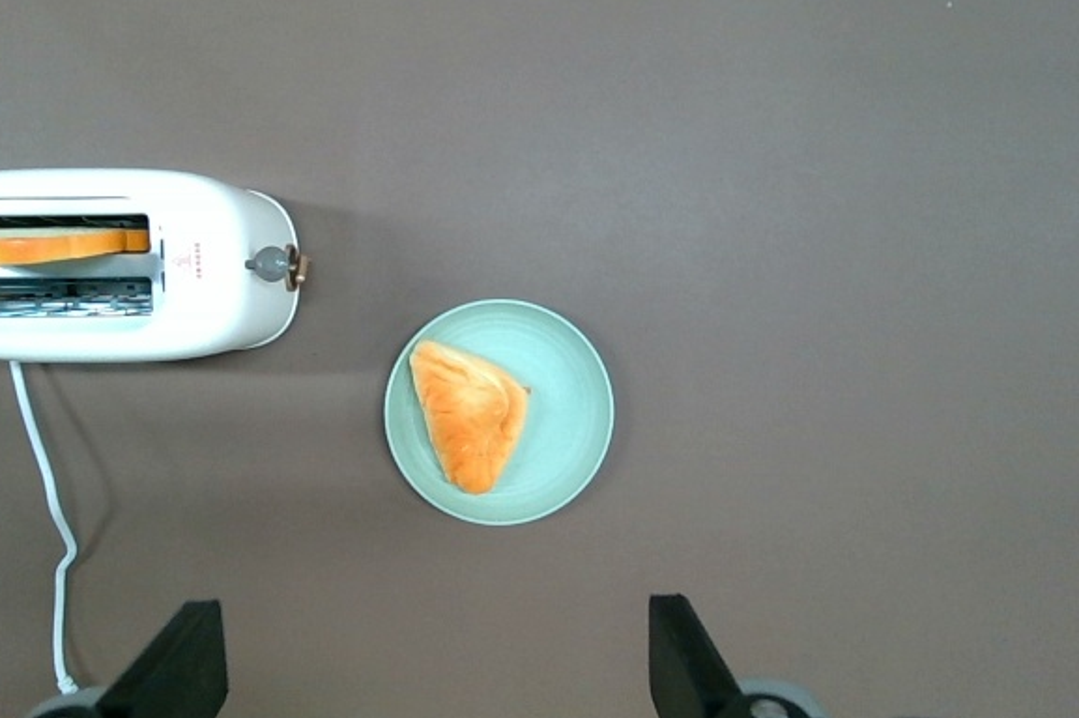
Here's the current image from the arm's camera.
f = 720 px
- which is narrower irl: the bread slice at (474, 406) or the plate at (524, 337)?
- The bread slice
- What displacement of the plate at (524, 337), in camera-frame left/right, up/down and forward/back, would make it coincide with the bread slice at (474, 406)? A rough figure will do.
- 4 centimetres to the left, then 6 centimetres down, then 4 centimetres back
